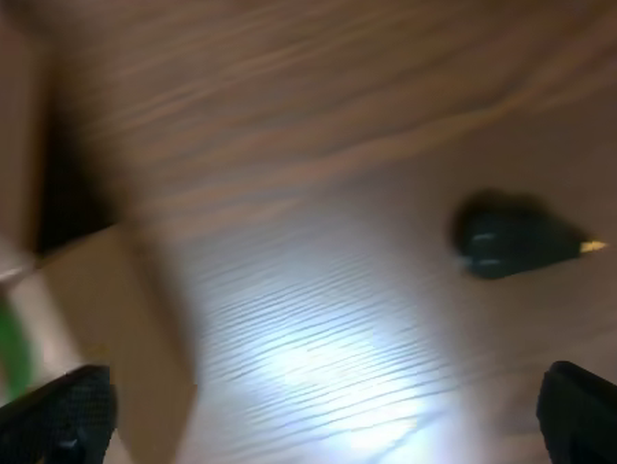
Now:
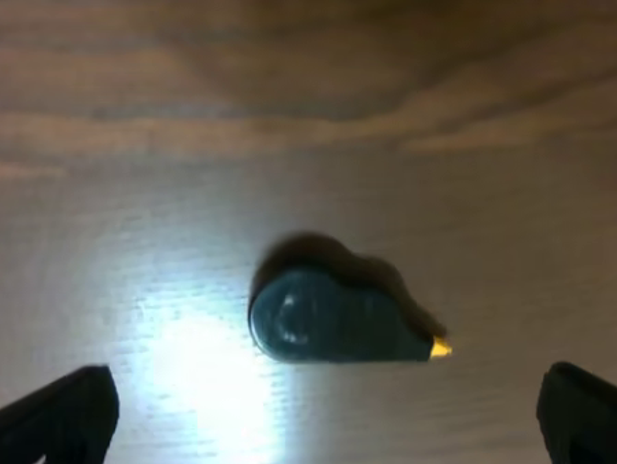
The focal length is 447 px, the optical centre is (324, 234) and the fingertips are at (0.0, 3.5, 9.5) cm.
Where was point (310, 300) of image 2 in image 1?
[492, 235]
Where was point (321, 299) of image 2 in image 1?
[499, 232]
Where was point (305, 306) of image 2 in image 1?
[490, 240]
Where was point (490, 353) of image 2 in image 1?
out of view
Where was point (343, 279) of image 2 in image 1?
[510, 215]
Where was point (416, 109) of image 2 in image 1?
[533, 82]
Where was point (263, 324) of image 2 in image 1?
[468, 258]
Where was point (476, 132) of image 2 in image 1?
[579, 85]
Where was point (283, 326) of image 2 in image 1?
[479, 256]
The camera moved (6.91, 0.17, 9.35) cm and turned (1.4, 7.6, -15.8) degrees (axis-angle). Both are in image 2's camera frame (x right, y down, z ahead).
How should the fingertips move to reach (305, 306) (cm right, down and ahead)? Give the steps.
In image 1: (490, 240)
Lens distortion: small
Without the rotation = (490, 240) rotated by (-1.4, -7.6, 15.8) degrees = (417, 286)
Shift in x = 417 - 305 = 112 px
Pixels from centre = 417 - 324 = 93 px
Depth = (focal length * move right - pixels from centre * move ahead) / shift = (447 * 6.91 - 93 * 9.35) / 112 = (3088.77 - 869.55) / 112 = 2219.22 / 112 = 19.8 cm
Right of the camera = (x - centre x) * depth / focal length = (305 - 324) * 19.8 / 447 = -0.8 cm
Down from the camera = (y - centre y) * depth / focal length = (306 - 234) * 19.8 / 447 = 3.2 cm
Offset = (right, down, depth) - fingertips = (-0.8, 3.2, 19.8) - (0.0, 3.5, 9.5) = (-0.8, -0.3, 10.3) cm
Would the fingertips close on that exact spot? no
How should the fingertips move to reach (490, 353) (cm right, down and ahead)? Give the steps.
In image 1: out of view, so can't triangulate
Depth: about 22.4 cm
Right of the camera = (x - centre x) * depth / focal length = (490 - 324) * 22.4 / 447 = 8.3 cm
Down from the camera = (y - centre y) * depth / focal length = (353 - 234) * 22.4 / 447 = 6.0 cm
Offset = (right, down, depth) - fingertips = (8.3, 6.0, 22.4) - (0.0, 3.5, 9.5) = (8.3, 2.5, 12.9) cm
Would the fingertips close on that exact spot? no
